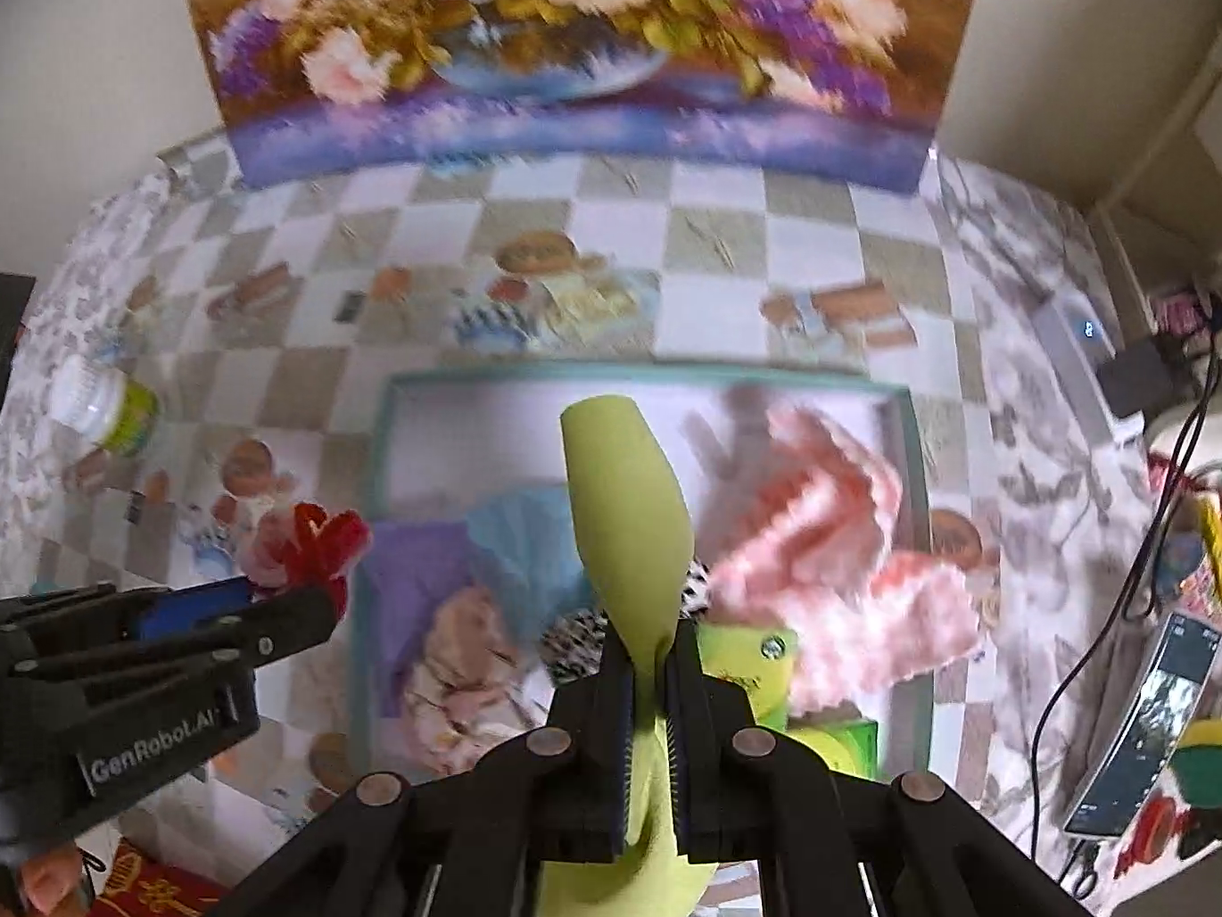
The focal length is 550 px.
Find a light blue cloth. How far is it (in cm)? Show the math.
Location: (524, 544)
Edges: (510, 492), (543, 630)
Apparent span = sqrt((543 - 510)**2 + (630 - 492)**2) = 142 px
Physical span ~ 7.1 cm
Distance = focal length * physical span / apparent span = 550 * 7.1 / 142 = 27.5 cm
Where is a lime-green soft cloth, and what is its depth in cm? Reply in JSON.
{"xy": [619, 910], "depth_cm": 10.1}
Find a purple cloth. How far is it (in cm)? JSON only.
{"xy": [416, 568], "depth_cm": 24.9}
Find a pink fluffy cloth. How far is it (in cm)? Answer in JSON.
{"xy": [812, 564], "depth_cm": 24.3}
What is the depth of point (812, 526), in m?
0.24
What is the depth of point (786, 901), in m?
0.04
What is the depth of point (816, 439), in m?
0.24
